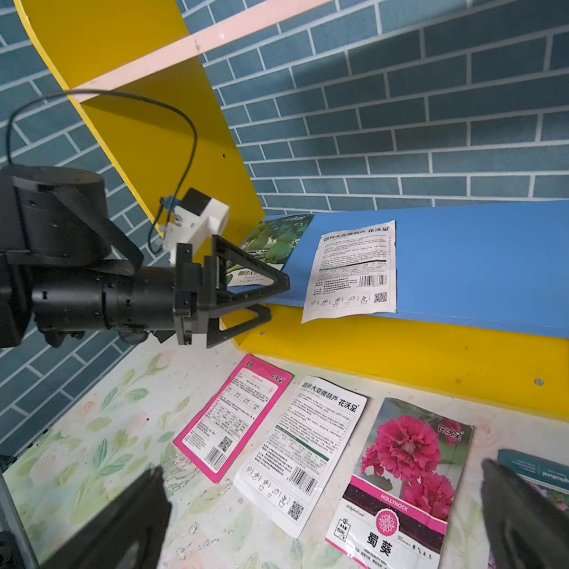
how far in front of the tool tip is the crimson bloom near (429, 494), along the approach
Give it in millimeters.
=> 160
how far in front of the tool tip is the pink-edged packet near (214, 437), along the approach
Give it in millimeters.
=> 277
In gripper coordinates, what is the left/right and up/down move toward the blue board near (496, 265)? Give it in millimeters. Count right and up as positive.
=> [198, -44]
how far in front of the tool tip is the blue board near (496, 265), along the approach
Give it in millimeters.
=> 271
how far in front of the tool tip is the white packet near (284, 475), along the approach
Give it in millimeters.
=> 206
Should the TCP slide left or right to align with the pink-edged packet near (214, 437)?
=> left
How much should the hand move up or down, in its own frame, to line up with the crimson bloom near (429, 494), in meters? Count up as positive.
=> -0.249
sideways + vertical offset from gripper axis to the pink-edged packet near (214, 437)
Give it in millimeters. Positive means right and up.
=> [-154, -305]
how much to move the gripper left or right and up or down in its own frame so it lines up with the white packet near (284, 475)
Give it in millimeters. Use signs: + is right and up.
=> [-42, -286]
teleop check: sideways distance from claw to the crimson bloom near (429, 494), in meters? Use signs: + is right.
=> 0.123
